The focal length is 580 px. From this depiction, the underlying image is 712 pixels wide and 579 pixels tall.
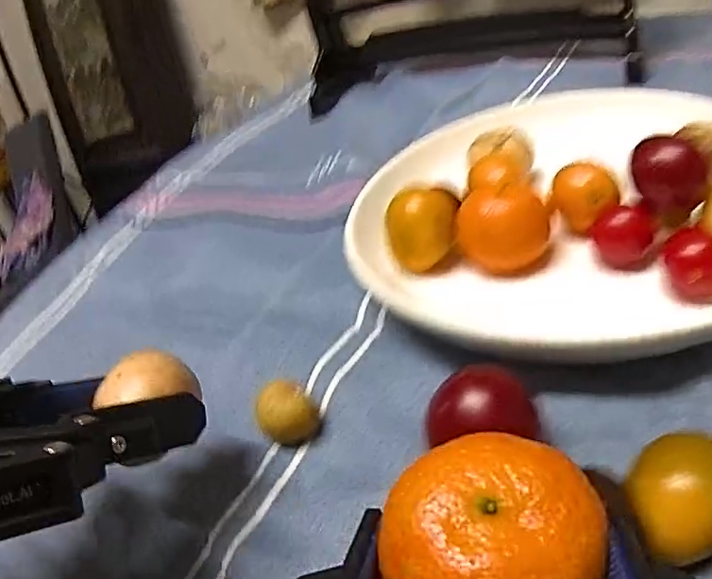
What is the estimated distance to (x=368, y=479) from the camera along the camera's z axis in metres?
0.208

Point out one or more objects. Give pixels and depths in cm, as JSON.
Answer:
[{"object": "orange", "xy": [492, 544], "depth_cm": 8.6}, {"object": "dark red plum", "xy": [482, 405], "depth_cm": 17.4}, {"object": "yellow fruit", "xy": [684, 498], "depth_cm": 12.5}]

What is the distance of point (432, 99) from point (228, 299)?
291 millimetres

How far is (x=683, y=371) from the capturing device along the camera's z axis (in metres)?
0.192

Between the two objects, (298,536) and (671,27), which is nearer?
(298,536)

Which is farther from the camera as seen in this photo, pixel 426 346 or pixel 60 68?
pixel 60 68

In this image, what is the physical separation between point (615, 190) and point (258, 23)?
4.879 feet

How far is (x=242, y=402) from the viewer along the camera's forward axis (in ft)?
0.895

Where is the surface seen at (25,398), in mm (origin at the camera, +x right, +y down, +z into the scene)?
(-131, 35, 198)

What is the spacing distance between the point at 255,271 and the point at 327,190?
9.1 centimetres

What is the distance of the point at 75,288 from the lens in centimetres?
46.5

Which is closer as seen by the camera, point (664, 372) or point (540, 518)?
point (540, 518)

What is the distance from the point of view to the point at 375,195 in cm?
33.8

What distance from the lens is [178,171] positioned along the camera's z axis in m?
0.586

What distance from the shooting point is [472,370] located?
186 millimetres

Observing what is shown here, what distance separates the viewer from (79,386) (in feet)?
0.701

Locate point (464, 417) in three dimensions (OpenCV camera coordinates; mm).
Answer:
(33, 40, 175)

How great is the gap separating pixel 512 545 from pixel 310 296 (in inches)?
9.70
